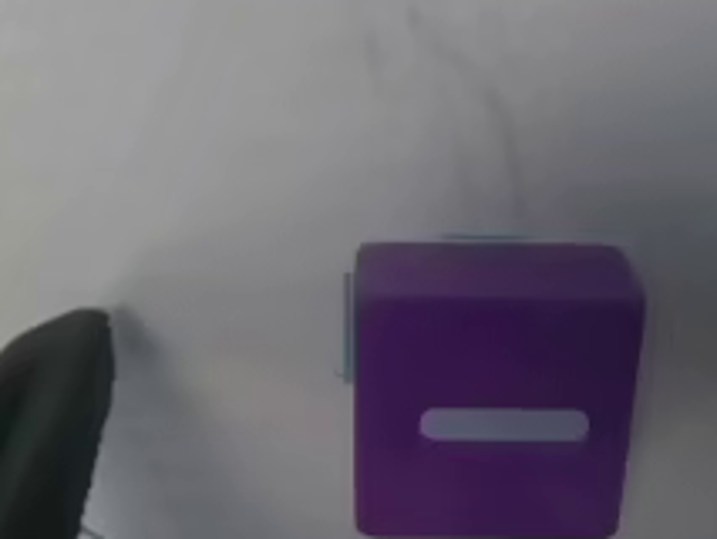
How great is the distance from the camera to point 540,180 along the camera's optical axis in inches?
4.77

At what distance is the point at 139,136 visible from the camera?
12.1 cm

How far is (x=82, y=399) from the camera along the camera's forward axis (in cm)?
11.3

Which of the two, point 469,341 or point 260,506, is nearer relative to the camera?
point 469,341

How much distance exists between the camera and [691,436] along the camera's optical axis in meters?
0.132

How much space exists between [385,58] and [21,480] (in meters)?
0.056

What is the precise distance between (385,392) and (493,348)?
12 mm

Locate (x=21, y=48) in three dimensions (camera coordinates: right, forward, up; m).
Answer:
(-0.035, 0.117, 0.023)

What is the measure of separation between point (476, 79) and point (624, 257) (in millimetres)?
25

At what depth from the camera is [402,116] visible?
119 millimetres

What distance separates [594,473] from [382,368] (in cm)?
2.6

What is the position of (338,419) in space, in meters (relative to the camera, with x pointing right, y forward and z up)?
(-0.002, 0.132, -0.018)

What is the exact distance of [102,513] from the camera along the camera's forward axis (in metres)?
0.138

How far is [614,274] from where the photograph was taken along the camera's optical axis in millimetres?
115

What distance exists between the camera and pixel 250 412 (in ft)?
0.433

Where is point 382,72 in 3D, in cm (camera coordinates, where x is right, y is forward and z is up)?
(0.2, 11.7, 2.0)

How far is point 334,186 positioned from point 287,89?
12 mm

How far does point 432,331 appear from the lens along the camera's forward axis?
4.40 inches

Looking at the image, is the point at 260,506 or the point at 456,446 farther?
the point at 260,506

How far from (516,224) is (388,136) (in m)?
0.017
